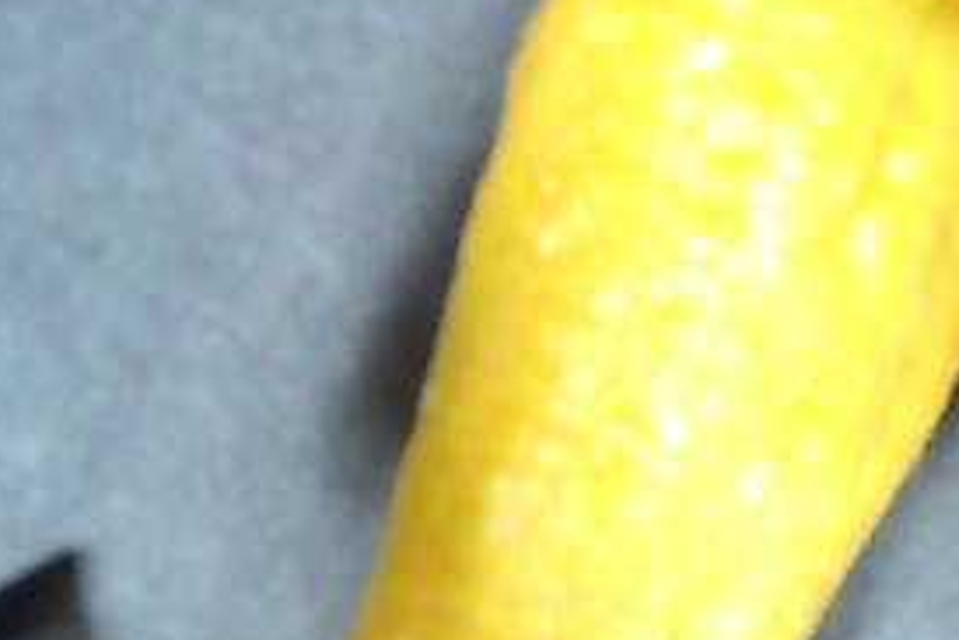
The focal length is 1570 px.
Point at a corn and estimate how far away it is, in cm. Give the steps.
Location: (645, 508)
Edges: (412, 437), (846, 575)
Size in pixels = √((846 − 412)² + (575 − 437)²) = 455 px
Real size ≈ 3.5 cm
Distance = focal length × real size ÷ size in pixels = 1570 × 3.5 ÷ 455 = 12.1 cm
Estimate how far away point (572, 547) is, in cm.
11.4
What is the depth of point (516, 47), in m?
0.141
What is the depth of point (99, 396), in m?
0.153
